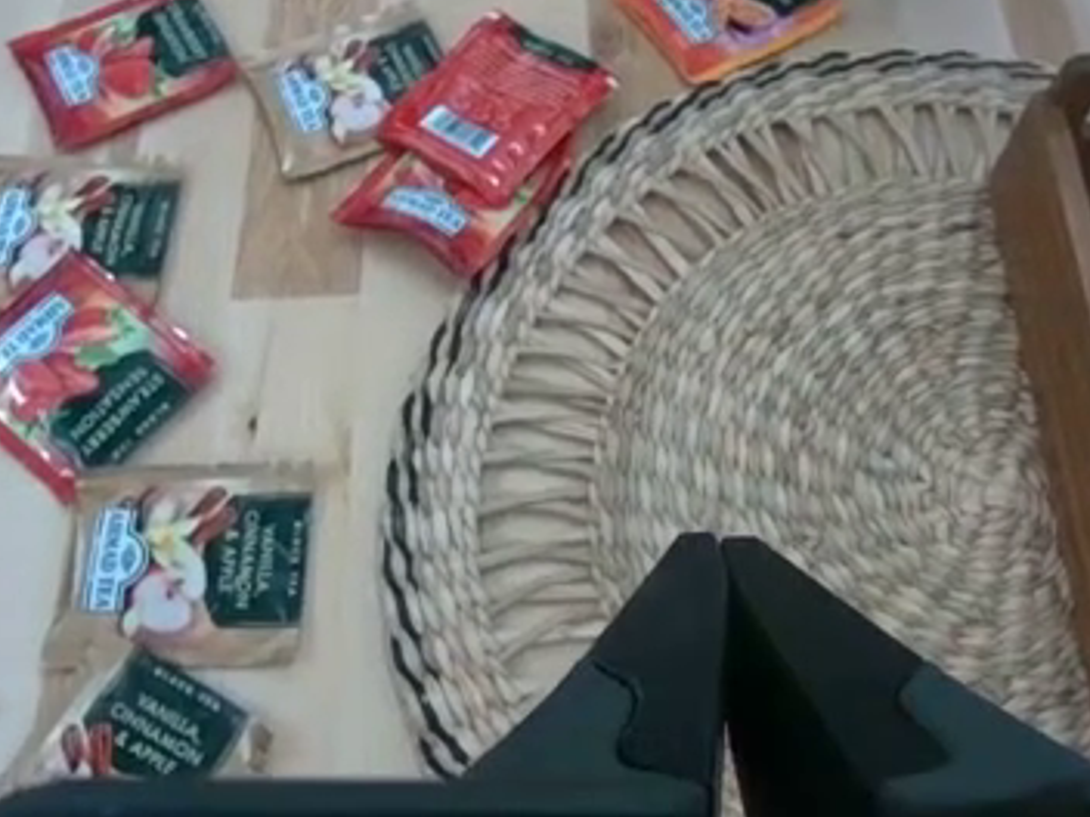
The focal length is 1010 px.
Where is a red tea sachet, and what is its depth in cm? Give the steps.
Pixel: (134, 60)
Edge pixels: (39, 98), (216, 23)
Apparent size = √((216 − 39)² + (98 − 23)²) = 192 px
True size ≈ 7.4 cm
Distance from the camera = focal length × true size ÷ apparent size = 1010 × 7.4 ÷ 192 = 38.9 cm
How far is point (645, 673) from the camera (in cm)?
7.3
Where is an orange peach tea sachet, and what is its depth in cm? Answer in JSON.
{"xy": [732, 1], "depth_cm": 41.9}
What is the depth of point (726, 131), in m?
0.388
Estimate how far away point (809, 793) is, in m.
0.072
